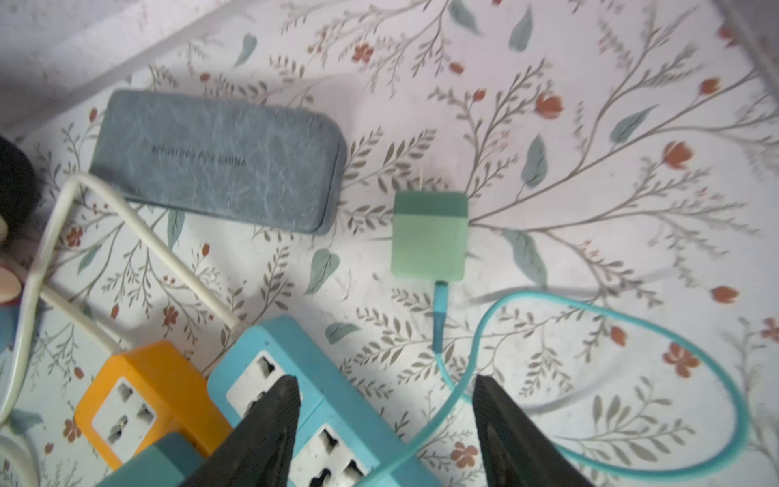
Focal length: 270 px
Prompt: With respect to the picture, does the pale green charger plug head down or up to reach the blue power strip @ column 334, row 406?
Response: Down

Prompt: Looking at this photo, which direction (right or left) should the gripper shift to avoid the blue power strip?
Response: Right

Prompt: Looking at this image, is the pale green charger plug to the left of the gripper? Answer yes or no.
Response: No

